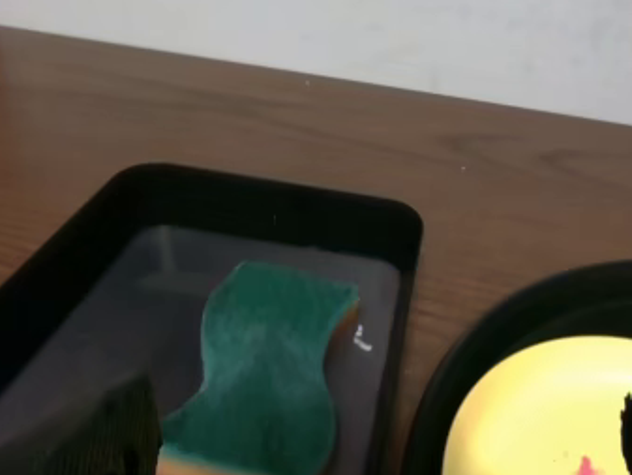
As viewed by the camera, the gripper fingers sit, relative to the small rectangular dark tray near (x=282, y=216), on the right.
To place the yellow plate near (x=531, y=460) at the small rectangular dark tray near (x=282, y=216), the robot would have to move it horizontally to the left in the image.
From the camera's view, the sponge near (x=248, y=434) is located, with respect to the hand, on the left.
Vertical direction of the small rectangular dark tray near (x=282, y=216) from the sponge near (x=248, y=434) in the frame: up
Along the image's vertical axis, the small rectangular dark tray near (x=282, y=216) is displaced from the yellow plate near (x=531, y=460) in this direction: up.
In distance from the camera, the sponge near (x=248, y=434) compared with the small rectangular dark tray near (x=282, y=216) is closer.
